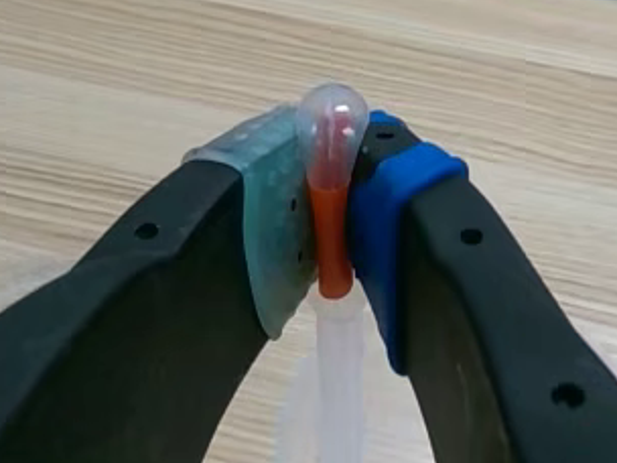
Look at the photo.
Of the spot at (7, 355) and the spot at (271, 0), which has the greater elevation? The spot at (7, 355).
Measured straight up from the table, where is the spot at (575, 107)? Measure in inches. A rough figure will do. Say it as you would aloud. Zero inches.
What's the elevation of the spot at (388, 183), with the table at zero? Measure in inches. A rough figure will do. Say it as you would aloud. Seven inches.
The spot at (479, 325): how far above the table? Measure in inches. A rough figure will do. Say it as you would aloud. Seven inches.
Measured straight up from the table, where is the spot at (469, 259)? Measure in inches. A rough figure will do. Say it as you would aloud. Seven inches.
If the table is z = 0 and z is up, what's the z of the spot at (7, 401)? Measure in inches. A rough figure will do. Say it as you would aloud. Seven inches.
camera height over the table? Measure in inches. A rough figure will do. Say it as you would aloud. Ten inches.
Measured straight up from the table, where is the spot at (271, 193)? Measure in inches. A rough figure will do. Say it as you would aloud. Six inches.
